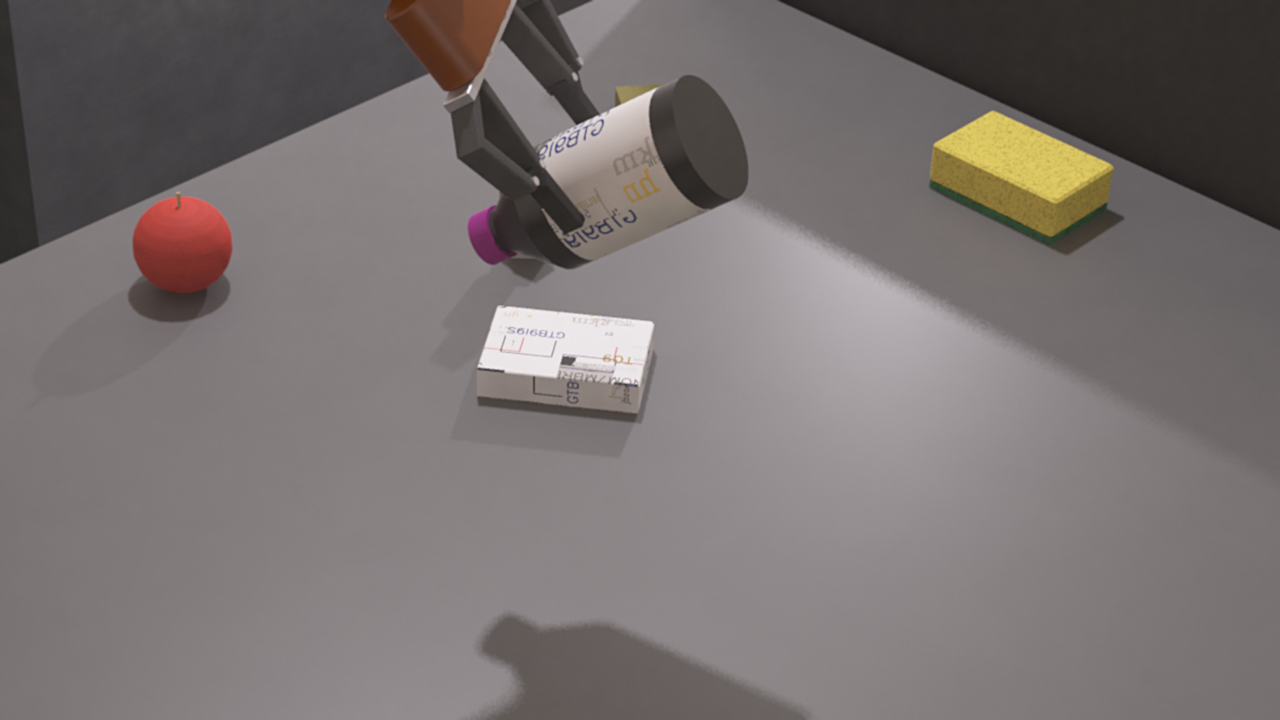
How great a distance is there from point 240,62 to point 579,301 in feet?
4.67

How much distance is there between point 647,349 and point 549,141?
283 millimetres

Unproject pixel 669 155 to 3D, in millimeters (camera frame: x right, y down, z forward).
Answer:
(15, -104, 1280)

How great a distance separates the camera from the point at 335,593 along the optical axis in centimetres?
142.4

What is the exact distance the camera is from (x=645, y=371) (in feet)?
5.21

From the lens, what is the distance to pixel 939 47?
1.95 meters

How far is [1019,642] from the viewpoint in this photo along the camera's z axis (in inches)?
55.44

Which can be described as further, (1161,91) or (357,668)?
(1161,91)

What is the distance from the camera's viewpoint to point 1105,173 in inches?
69.19

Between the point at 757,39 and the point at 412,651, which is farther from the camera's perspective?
the point at 757,39

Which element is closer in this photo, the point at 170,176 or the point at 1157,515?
the point at 1157,515

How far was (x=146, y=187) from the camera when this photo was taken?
2966 mm

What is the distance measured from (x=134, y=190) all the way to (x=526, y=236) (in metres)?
1.71

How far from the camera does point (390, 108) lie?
1869mm

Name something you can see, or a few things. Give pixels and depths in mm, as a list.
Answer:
- box [566, 359]: 1578 mm
- sponge [1021, 177]: 1746 mm

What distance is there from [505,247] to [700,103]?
13.8 cm

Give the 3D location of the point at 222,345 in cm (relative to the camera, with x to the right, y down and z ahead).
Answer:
(-26.7, -0.9, 161.6)

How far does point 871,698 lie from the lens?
1.37 m
